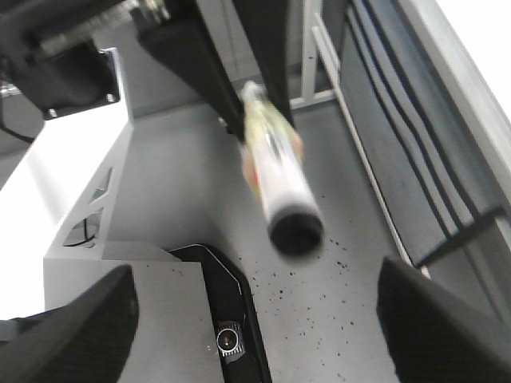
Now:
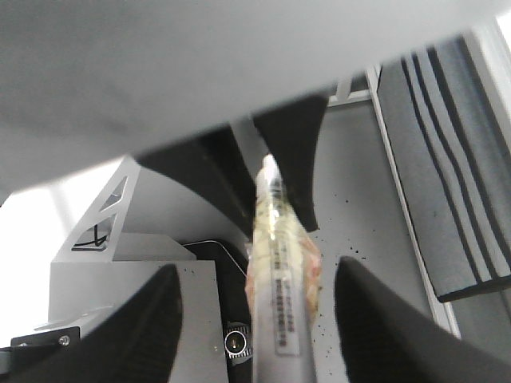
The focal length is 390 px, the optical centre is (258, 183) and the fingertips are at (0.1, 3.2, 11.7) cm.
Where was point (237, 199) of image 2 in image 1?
[230, 96]
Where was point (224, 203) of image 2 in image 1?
[218, 100]
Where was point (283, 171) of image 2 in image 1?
[263, 66]
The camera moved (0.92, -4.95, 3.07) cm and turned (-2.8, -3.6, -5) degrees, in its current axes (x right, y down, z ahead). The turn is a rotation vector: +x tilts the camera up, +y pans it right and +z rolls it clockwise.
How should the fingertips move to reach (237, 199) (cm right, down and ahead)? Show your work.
Same point in image 1: (230, 96)
Lens distortion: small
Without the rotation = (230, 96) rotated by (2.8, 3.6, 5) degrees = (263, 75)
Parallax in y = 75 - 199 = -124 px
Pixels from centre = 75 - 183 = -108 px
Depth = (focal length * move down - pixels from centre * move ahead) / parallax = (390 * (-4.95) - (-108) * 3.07) / (-124) = (-1930.5 - (-331.56)) / (-124) = -1598.94 / (-124) = 12.9 cm
Right of the camera = (x - centre x) * depth / focal length = (237 - 258) * 12.9 / 390 = -0.7 cm
Down from the camera = (y - centre y) * depth / focal length = (199 - 183) * 12.9 / 390 = 0.5 cm
Offset = (right, down, depth) - fingertips = (-0.7, 0.5, 12.9) - (0.1, 3.2, 11.7) = (-0.8, -2.7, 1.2) cm
Between the fingers? no
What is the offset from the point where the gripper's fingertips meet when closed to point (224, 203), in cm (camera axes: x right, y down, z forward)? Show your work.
Same point in image 1: (218, 100)
Lens distortion: small
Without the rotation = (218, 100) rotated by (2.8, 3.6, 5) degrees = (251, 78)
Parallax in y = 78 - 203 = -125 px
Pixels from centre = 78 - 183 = -105 px
Depth = (focal length * move down - pixels from centre * move ahead) / parallax = (390 * (-4.95) - (-105) * 3.07) / (-125) = (-1930.5 - (-322.35)) / (-125) = -1608.15 / (-125) = 12.9 cm
Right of the camera = (x - centre x) * depth / focal length = (224 - 258) * 12.9 / 390 = -1.1 cm
Down from the camera = (y - centre y) * depth / focal length = (203 - 183) * 12.9 / 390 = 0.7 cm
Offset = (right, down, depth) - fingertips = (-1.1, 0.7, 12.9) - (0.1, 3.2, 11.7) = (-1.2, -2.5, 1.2) cm
Between the fingers? no
